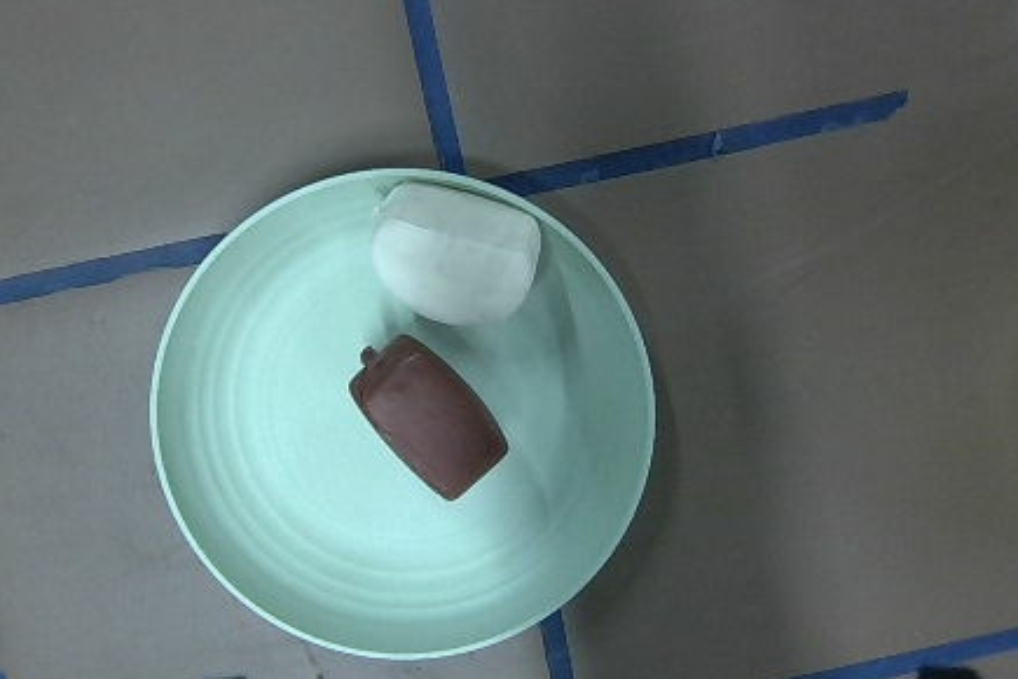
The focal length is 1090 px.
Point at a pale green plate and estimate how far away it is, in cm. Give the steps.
Location: (293, 504)
Endpoints: (153, 414), (654, 414)
Span in pixels = 654 - 153 = 501 px
Physical span ≈ 19.9 cm
Depth = focal length × physical span / span in pixels = 1090 × 19.9 / 501 = 43.3 cm
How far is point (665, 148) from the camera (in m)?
0.444
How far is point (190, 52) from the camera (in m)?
0.434
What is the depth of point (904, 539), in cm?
46.9
